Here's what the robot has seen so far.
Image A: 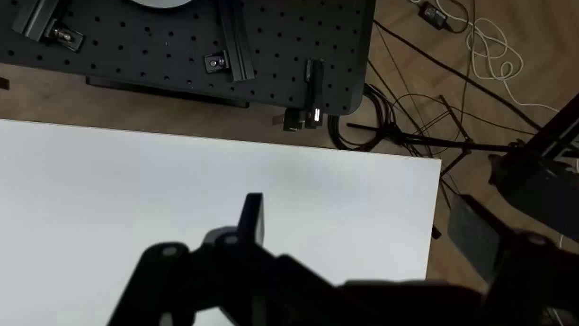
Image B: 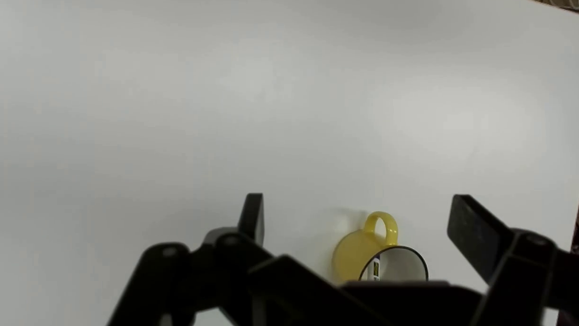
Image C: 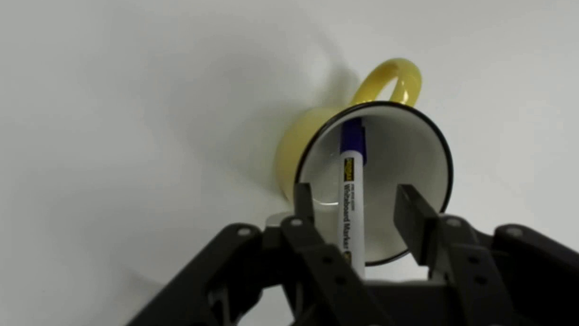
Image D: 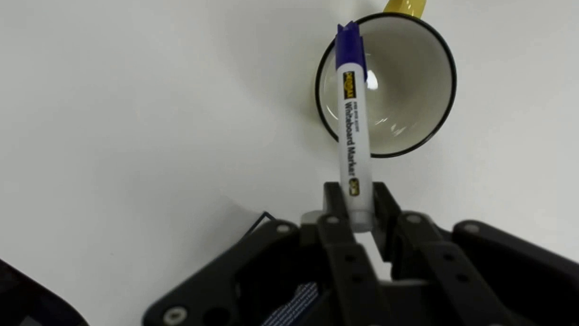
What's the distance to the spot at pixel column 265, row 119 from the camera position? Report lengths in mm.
about 326 mm
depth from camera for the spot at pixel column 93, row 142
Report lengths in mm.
about 327 mm
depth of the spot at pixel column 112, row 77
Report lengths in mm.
about 313 mm
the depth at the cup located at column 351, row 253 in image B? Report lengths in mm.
about 434 mm
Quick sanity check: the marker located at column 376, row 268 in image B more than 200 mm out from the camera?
yes
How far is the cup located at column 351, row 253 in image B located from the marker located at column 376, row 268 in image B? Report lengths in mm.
about 37 mm
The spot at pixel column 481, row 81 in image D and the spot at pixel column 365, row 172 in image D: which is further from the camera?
the spot at pixel column 481, row 81 in image D
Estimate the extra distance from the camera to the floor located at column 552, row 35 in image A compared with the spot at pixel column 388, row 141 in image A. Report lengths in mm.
about 264 mm
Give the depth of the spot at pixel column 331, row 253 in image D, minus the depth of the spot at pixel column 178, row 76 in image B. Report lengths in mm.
-299 mm
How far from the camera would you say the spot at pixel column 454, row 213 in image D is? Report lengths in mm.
about 354 mm
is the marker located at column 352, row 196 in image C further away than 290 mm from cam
no
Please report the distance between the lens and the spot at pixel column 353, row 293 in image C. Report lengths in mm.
about 83 mm
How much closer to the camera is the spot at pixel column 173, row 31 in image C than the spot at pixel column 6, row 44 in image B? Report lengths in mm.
117 mm
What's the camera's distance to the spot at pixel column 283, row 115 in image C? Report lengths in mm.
about 263 mm
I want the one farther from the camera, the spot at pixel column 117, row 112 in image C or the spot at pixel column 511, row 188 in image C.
the spot at pixel column 511, row 188 in image C
